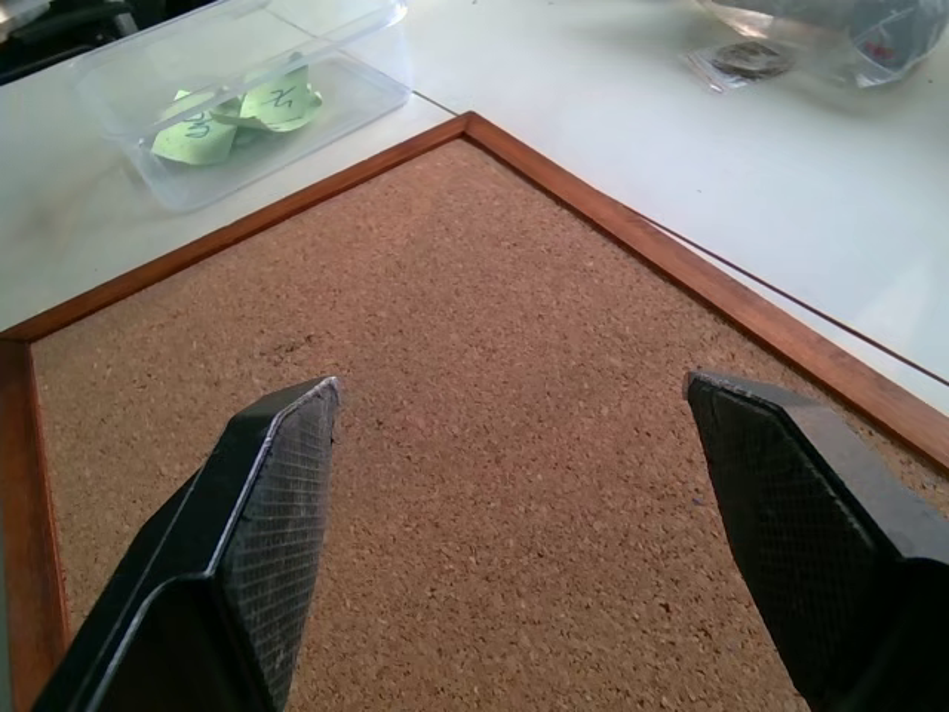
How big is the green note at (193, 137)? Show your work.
Actual size ≈ 3.1 cm
Edges: (187, 164), (200, 113)
Size in the image = √((200 - 187)² + (164 - 113)²) = 53 px
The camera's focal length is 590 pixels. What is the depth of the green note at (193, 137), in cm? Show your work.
Distance = focal length · actual size / size in the image = 590 · 3.1 / 53 = 34.5 cm
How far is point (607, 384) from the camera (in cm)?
22.6
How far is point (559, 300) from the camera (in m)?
0.259
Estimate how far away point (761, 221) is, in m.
0.283
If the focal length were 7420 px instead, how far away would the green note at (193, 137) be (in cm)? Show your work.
Distance = focal length · actual size / size in the image = 7420 · 3.1 / 53 = 434.0 cm
